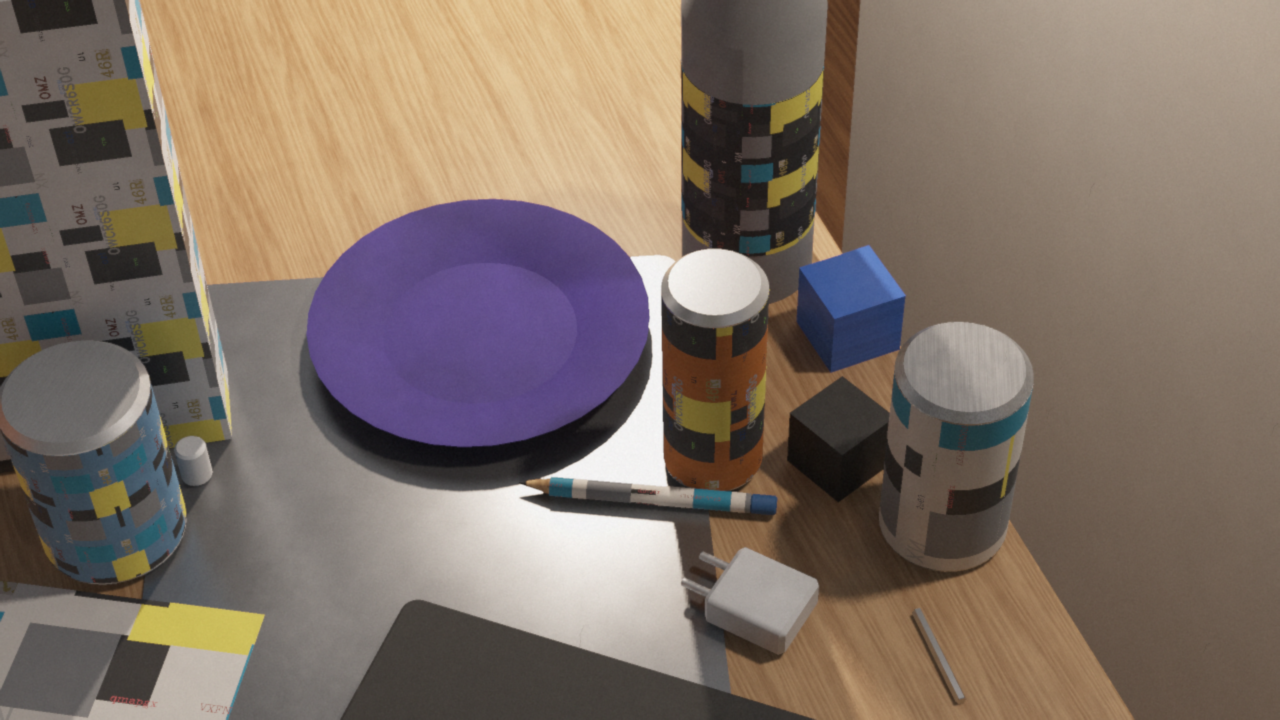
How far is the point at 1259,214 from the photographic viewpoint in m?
1.25

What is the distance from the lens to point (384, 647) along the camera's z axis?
1032 millimetres

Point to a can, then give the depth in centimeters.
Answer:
(93,461), 100.5 centimeters

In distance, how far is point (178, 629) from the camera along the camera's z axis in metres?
1.06

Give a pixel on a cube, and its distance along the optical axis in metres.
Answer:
[838, 438], 1.086 metres

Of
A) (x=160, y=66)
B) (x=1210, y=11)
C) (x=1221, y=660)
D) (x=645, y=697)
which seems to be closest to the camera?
(x=645, y=697)

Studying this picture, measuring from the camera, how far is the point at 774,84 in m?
1.09

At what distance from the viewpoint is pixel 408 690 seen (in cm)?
101.5

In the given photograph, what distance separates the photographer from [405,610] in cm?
104.7

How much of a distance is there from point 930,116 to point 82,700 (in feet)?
2.98

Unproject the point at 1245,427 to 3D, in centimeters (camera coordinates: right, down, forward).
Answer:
(38.4, 4.3, 134.0)

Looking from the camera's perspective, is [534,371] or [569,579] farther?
[534,371]

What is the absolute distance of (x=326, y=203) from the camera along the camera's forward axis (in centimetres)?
126.9

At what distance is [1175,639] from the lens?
4.991 ft

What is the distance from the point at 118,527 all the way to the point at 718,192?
0.36m

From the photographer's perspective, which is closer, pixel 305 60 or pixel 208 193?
pixel 208 193

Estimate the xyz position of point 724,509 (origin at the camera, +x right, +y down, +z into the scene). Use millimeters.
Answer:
(44, 78, 1097)

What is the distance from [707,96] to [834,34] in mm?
1702

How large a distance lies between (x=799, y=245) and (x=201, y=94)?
41.2cm
